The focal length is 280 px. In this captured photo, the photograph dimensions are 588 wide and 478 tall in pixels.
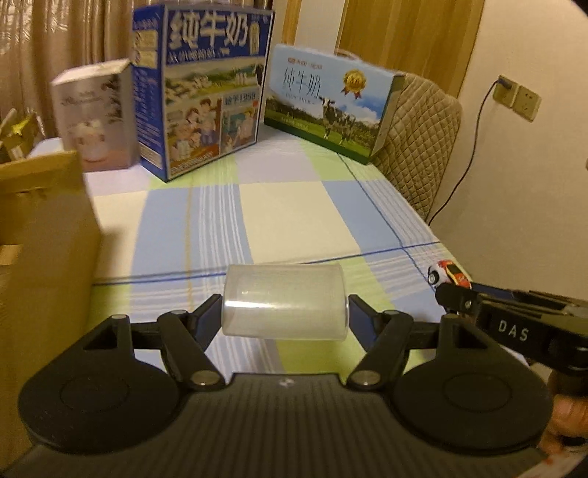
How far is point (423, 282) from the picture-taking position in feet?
1.098

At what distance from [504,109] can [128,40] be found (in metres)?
1.631

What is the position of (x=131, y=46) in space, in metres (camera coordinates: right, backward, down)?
(-0.231, -0.291, -0.278)

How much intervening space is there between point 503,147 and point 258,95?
73.8cm

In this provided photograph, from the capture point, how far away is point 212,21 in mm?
295

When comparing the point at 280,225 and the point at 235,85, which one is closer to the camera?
the point at 280,225

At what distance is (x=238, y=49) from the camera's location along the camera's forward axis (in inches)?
14.30

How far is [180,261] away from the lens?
0.996 ft

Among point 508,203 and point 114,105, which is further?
point 508,203

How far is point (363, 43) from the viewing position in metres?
0.565

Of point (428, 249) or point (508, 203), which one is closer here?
point (428, 249)

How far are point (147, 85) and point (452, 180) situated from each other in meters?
0.958

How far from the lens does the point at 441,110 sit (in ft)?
2.311

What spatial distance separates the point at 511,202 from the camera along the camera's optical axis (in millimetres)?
621

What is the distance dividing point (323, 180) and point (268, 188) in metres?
0.106

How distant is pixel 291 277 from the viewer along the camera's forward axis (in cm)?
15.4

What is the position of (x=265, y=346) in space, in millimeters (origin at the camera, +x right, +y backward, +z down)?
(-19, -246, 109)

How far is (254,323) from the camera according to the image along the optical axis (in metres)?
0.141

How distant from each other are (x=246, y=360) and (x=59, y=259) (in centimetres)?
19.4

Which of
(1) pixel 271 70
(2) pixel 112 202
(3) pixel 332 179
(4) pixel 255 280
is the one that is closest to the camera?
(4) pixel 255 280

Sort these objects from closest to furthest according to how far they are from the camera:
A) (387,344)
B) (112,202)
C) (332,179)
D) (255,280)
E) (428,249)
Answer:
(387,344) < (255,280) < (112,202) < (428,249) < (332,179)

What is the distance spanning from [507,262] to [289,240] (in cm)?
75.6

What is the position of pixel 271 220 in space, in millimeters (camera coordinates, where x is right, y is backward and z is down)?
(-21, -379, -16)
